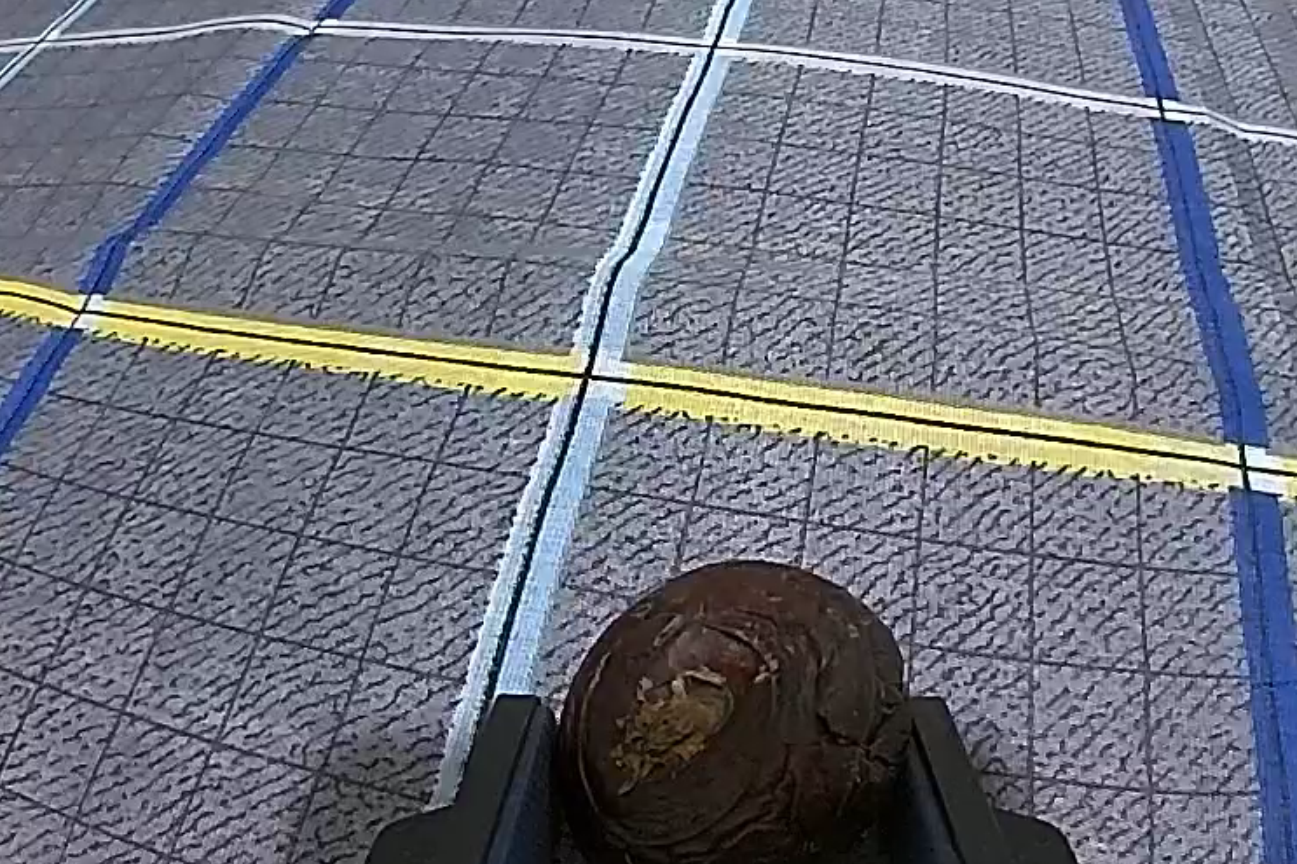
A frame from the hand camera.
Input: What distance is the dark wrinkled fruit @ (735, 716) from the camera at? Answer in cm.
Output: 10.1 cm, roughly.
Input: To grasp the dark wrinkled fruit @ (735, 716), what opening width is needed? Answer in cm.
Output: About 3.8 cm across.
